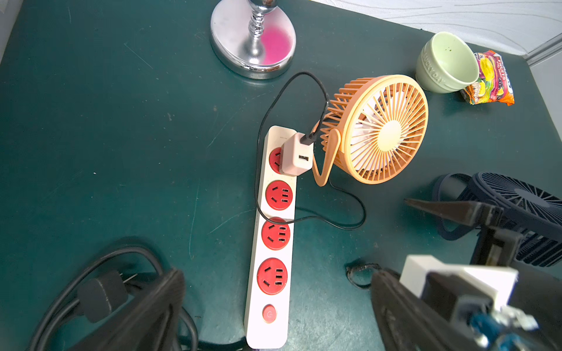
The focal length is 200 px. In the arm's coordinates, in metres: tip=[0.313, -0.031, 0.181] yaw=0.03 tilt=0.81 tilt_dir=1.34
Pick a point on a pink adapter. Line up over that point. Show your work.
Pink adapter: pixel (296, 155)
Going straight down, the gripper lands at: (243, 253)
Offset right in the picture ≈ 0.047 m
Offset up in the picture ≈ 0.101 m
Picture right, in the arm's axes = (cos(yaw), sin(yaw)) = (cos(0.03), sin(0.03)) = (1.000, 0.030)
Picture up, in the arm's axes = (-sin(yaw), cos(yaw)) = (-0.030, 1.000)
Move = offset right × picture right + offset up × picture up = 0.047 × (1.000, 0.030) + 0.101 × (-0.030, 1.000) = (0.044, 0.102) m
New position = tip + move = (0.313, -0.031) + (0.044, 0.102) = (0.357, 0.071) m
Length of the move = √(0.044² + 0.102²) = 0.111 m
Lined up before moving (within 0.02 m)? 0.111 ≥ 0.02, so no
